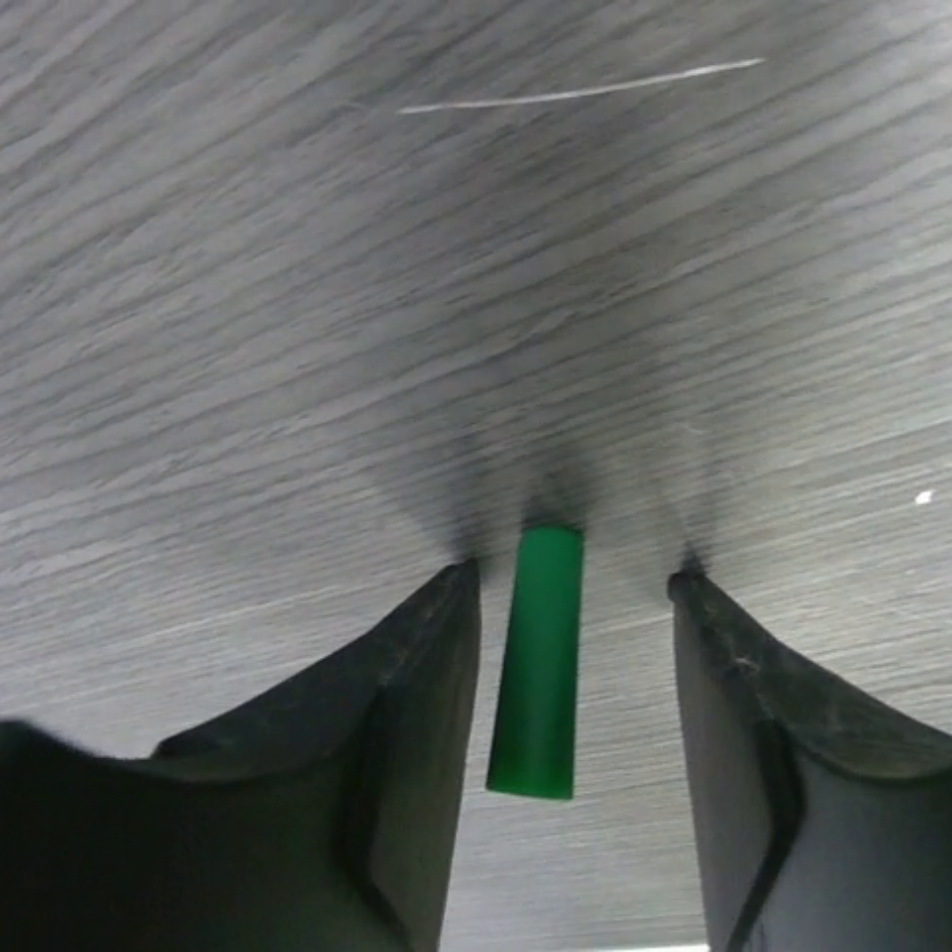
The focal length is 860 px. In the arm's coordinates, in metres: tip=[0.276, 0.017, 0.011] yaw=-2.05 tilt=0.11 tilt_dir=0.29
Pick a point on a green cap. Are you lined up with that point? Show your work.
Green cap: pixel (538, 665)
Where the gripper would land: (576, 584)
Gap right in the picture ≈ -0.003 m
Gap up in the picture ≈ 0.006 m, after correcting for the viewing angle (in raw pixels, the point is below the landing spot)
Picture right, in the arm's axes = (cos(yaw), sin(yaw)) = (cos(-2.05), sin(-2.05)) = (-0.461, -0.887)
Picture up, in the arm's axes = (-sin(yaw), cos(yaw)) = (0.887, -0.461)
Move = gap right × picture right + gap up × picture up = -0.003 × (-0.461, -0.887) + 0.006 × (0.887, -0.461) = (0.007, 0.000) m
Target = tip + move = (0.276, 0.017) + (0.007, 0.000) = (0.283, 0.017) m
Distance to move = √(0.007² + 0.000²) = 0.007 m
Lined up (within 0.02 m)? 0.007 < 0.02, so yes
